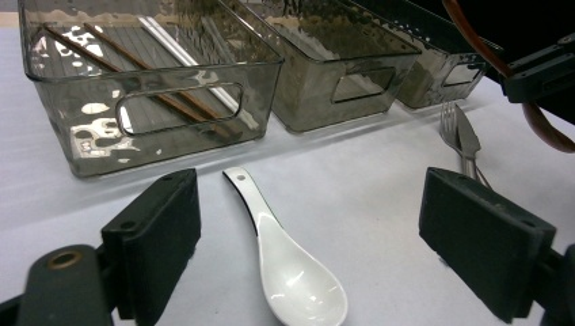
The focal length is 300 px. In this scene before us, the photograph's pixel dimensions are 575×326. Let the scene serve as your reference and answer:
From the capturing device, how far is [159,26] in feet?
1.231

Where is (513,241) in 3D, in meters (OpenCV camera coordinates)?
(0.050, 0.017, 0.065)

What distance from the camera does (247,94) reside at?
0.729ft

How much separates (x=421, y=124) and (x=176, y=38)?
1.055ft

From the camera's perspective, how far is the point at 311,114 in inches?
10.85

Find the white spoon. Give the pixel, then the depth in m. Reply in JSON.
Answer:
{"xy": [288, 279], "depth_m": 0.176}

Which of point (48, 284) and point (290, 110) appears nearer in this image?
point (48, 284)

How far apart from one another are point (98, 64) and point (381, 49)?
0.311 meters

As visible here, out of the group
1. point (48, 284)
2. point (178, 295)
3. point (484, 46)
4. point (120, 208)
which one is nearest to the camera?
point (48, 284)

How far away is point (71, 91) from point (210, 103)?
13.6 cm

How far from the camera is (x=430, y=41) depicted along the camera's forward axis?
469 mm

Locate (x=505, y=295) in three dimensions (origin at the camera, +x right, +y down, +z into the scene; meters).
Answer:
(0.051, 0.031, 0.068)

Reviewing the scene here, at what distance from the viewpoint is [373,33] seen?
360mm

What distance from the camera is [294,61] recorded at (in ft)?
0.804

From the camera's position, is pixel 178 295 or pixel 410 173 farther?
pixel 410 173

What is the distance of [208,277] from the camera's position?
6.69 inches

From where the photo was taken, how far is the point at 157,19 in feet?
1.261

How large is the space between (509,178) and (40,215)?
0.411m
